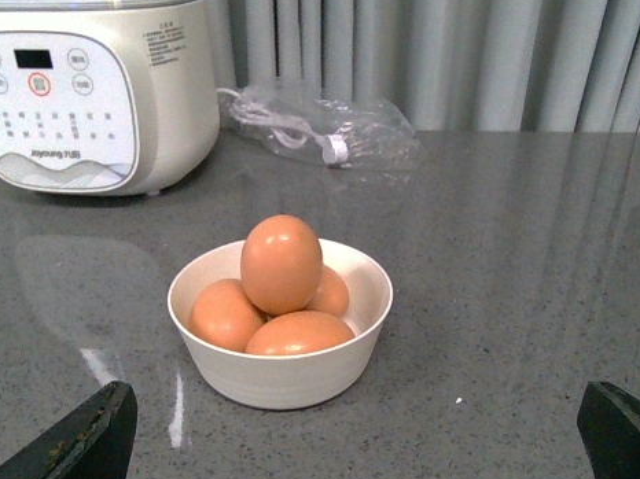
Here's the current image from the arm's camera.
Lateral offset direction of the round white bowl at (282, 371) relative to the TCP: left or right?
Left for the round white bowl at (282, 371).
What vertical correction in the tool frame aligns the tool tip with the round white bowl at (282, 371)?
Go 9.3 cm down.
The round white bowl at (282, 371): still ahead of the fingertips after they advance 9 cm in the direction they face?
yes
